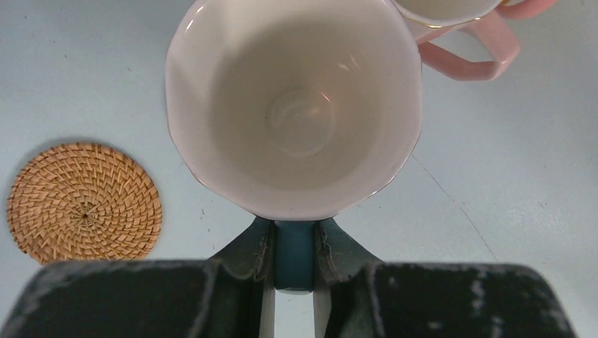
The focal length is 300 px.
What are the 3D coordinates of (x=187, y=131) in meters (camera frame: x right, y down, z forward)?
(-0.039, -0.013, 0.104)

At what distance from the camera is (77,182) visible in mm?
226

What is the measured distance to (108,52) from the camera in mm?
220

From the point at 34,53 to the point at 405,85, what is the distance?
25.6 cm

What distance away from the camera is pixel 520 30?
0.877 feet

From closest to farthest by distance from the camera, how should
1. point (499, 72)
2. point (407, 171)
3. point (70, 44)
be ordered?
1. point (499, 72)
2. point (70, 44)
3. point (407, 171)

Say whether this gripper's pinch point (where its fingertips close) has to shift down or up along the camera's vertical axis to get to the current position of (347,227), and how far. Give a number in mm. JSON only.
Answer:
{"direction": "down", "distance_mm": 32}

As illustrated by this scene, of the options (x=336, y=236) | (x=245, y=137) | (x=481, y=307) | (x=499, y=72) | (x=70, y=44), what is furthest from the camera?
(x=70, y=44)

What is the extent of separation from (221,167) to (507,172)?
0.288m

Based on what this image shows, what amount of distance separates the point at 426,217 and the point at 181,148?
24.3 cm

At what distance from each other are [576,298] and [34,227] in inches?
20.30

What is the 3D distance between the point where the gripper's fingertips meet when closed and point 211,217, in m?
0.126

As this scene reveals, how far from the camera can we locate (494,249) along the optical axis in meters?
0.298

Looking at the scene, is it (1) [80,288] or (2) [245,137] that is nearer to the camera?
(1) [80,288]

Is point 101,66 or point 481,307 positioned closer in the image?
point 481,307

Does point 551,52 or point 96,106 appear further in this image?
point 551,52

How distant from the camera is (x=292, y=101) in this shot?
0.437 feet

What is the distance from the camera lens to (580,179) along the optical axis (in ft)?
0.988

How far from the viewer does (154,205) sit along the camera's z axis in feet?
0.785

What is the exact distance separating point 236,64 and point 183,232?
0.178 metres

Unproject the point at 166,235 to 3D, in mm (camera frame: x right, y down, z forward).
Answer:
(-110, 54, 246)

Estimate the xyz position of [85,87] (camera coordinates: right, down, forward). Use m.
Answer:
(-0.159, -0.060, 0.221)

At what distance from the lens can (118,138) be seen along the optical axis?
0.754ft

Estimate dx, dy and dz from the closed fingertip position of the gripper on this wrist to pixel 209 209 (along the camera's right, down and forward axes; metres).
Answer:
(-0.073, 0.014, 0.100)

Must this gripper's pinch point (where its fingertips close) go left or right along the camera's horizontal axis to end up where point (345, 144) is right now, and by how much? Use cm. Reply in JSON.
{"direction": "right", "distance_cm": 1.9}

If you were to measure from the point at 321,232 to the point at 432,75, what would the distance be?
0.718ft

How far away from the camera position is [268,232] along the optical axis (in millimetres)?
100
